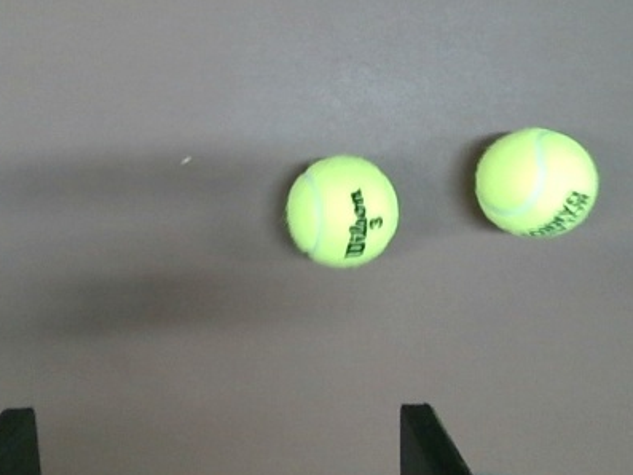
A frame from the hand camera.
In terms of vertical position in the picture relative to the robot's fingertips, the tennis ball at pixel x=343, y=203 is further up.
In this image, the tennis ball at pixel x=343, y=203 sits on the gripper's right.
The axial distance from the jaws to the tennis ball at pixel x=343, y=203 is 196 mm.
